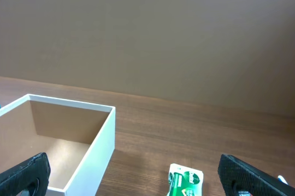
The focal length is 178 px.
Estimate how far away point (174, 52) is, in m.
0.56
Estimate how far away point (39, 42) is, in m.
0.62
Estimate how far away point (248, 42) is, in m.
0.52
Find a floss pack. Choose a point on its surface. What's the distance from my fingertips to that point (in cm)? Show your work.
Where the fingertips would meet: pixel (138, 162), depth ≈ 9.5 cm
Floss pack: pixel (185, 182), depth ≈ 27.6 cm
Ahead = object depth - fingertip depth = 27.6 - 9.5 = 18.1 cm
Right of the fingertips ≈ 7.3 cm
Down from the fingertips ≈ 9.9 cm
Distance = √(ahead² + right² + down²) = √(18.1² + 7.3² + 9.9²) = 21.9 cm
